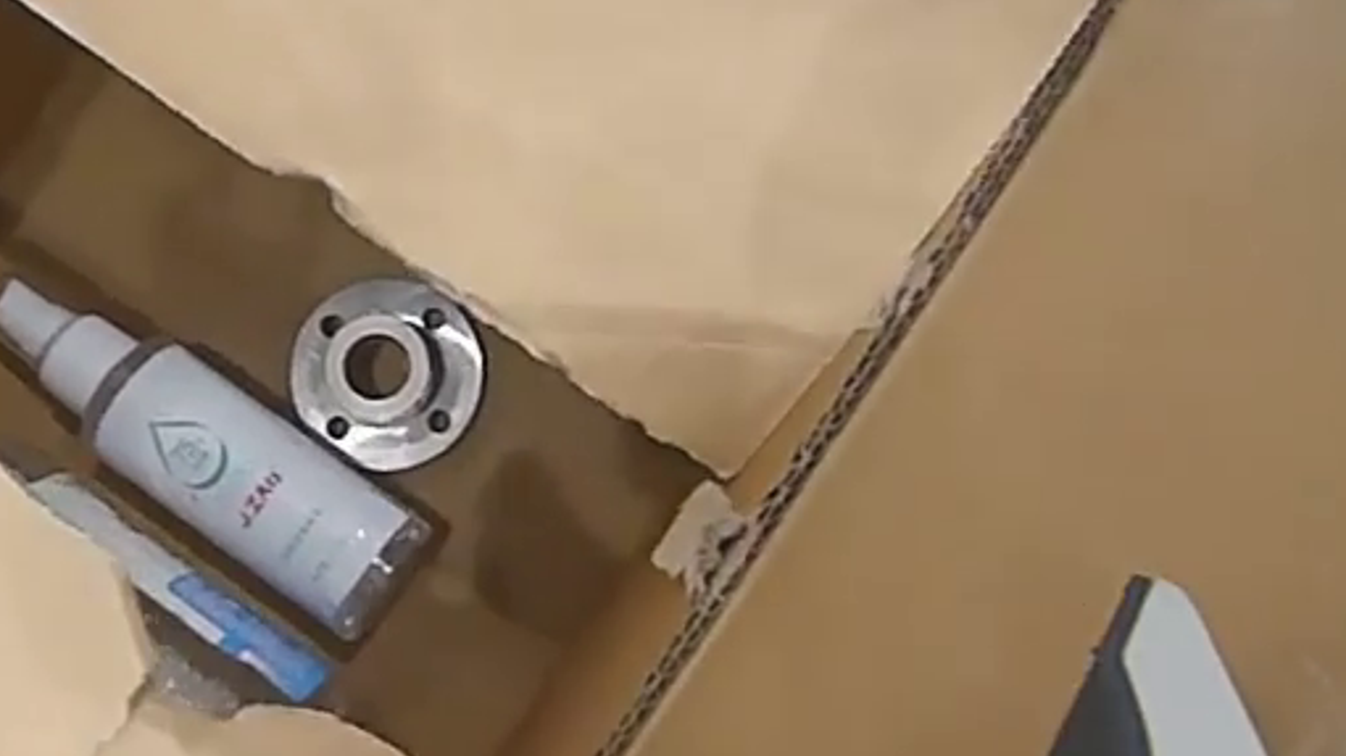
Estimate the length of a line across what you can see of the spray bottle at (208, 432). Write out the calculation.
True span ~ 3.7 cm
Opposite edges: (157, 503), (241, 388)
Apparent span = sqrt((241 - 157)**2 + (503 - 388)**2) = 142 px
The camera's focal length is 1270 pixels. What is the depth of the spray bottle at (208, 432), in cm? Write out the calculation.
Distance from the camera = focal length * true span / apparent span = 1270 * 3.7 / 142 = 33.1 cm
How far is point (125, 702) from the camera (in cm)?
20.6
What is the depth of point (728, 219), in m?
0.224
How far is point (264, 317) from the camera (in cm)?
37.2
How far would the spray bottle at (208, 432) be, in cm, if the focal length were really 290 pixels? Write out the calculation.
Distance from the camera = focal length * true span / apparent span = 290 * 3.7 / 142 = 7.6 cm
